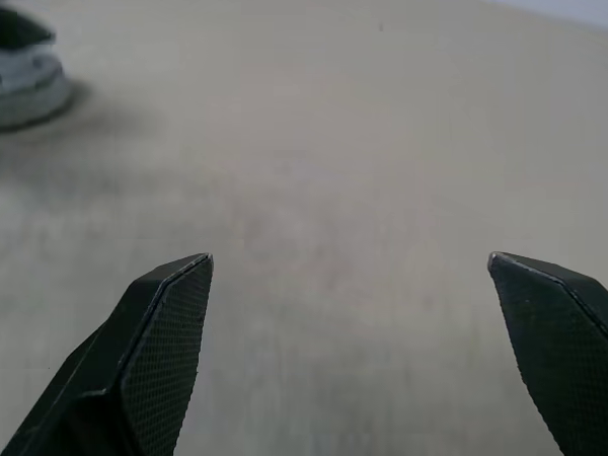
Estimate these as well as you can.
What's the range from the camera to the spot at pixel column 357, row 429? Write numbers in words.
fifteen centimetres
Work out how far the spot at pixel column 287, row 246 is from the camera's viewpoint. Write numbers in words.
twenty-two centimetres
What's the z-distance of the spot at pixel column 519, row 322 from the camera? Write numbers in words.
nine centimetres
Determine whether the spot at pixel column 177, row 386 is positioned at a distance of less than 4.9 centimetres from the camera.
no
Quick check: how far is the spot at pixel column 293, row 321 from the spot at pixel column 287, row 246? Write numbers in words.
five centimetres
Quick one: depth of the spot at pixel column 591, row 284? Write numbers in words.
seven centimetres
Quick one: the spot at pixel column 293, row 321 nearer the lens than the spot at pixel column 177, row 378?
no
